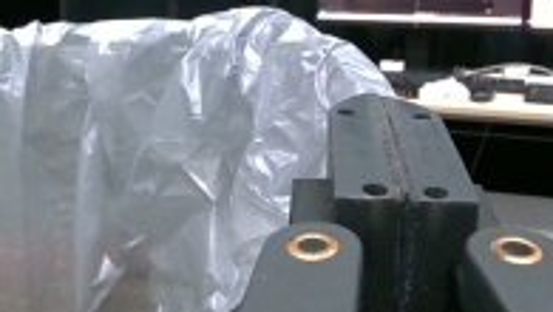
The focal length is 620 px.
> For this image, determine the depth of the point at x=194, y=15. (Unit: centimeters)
It's 173cm away.
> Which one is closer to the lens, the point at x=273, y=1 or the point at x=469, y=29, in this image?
The point at x=469, y=29 is nearer.
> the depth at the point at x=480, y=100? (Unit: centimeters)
I'd estimate 144cm.
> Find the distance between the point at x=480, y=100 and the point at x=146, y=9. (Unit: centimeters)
Just about 88cm.
